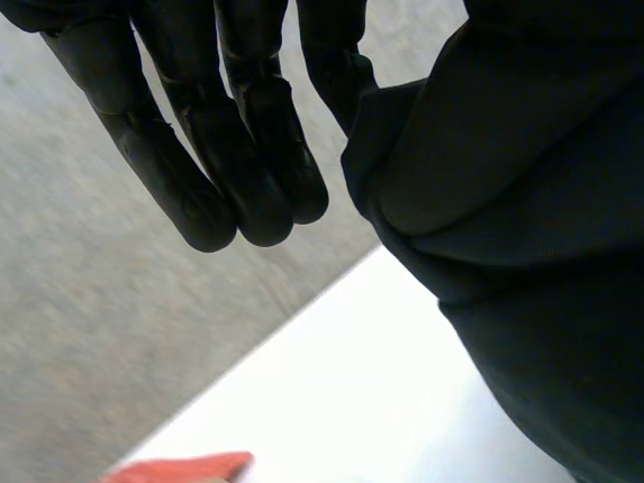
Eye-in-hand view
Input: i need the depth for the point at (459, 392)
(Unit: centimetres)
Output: I'd say 40.6 cm.
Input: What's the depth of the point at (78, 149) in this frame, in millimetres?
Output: About 560 mm from the camera.
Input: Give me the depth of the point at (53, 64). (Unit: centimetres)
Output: Its depth is about 53.9 cm.
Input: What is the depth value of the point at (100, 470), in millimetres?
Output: 595 mm from the camera.
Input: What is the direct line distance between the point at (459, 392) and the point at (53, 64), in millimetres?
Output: Straight line: 598 mm.
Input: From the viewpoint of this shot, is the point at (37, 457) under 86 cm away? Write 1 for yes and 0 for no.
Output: 1
